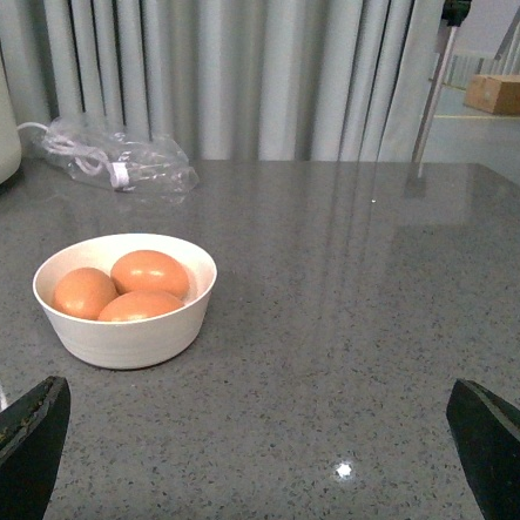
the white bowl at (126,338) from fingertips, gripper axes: 5.8 cm to the left, 9.0 cm down, 14.2 cm forward
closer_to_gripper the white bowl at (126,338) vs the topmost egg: white bowl
